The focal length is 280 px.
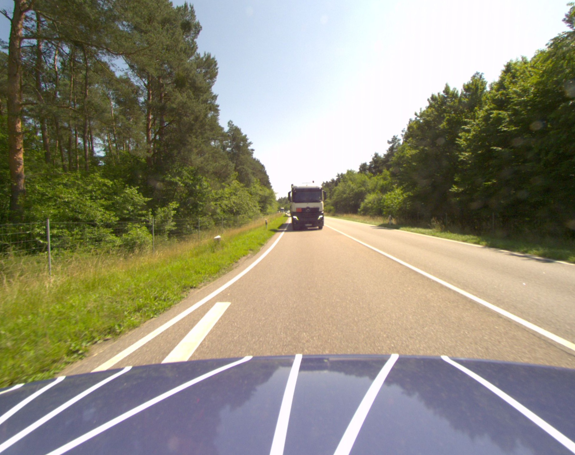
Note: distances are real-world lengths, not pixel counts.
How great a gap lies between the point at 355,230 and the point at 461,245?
30.1 feet

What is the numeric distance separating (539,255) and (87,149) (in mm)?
27638

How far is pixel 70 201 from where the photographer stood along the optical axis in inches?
558

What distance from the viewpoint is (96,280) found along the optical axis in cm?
671

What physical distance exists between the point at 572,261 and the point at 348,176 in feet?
203

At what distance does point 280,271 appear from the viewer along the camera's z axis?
7870mm

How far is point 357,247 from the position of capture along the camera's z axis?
1198 centimetres

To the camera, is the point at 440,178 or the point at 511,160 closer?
the point at 511,160

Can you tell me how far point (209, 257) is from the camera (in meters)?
9.91

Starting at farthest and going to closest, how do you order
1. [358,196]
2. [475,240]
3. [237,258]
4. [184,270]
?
[358,196], [475,240], [237,258], [184,270]

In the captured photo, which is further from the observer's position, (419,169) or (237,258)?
(419,169)

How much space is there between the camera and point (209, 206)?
26.4 m

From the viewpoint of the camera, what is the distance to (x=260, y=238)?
1583 centimetres

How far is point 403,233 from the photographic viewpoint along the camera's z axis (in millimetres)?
17520

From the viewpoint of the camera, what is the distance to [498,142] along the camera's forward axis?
1538 cm

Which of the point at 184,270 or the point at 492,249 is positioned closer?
the point at 184,270

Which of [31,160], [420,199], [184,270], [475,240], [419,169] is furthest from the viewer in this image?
[420,199]

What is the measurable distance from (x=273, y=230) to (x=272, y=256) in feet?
37.8

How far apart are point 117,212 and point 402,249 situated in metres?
15.3

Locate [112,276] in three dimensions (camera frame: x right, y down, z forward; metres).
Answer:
(-4.03, 1.13, 6.84)

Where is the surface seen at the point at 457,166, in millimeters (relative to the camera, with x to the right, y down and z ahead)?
(14211, -5040, 22779)

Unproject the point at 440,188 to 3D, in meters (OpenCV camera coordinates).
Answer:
(13.38, -3.41, 23.97)

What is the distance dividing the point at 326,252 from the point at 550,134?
11297mm
